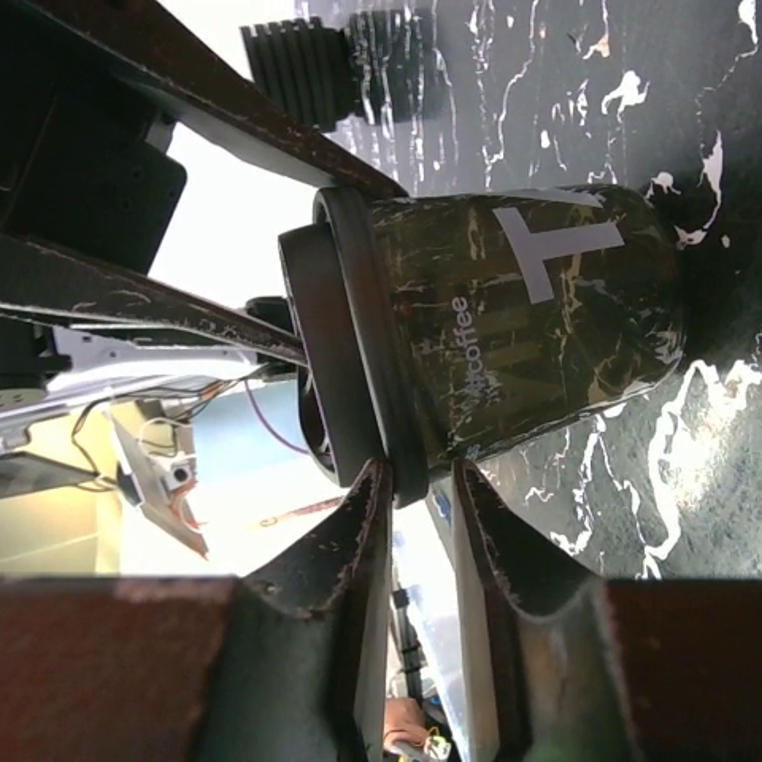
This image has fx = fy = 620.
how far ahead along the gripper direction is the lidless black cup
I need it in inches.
0.9 inches

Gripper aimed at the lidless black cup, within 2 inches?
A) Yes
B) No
A)

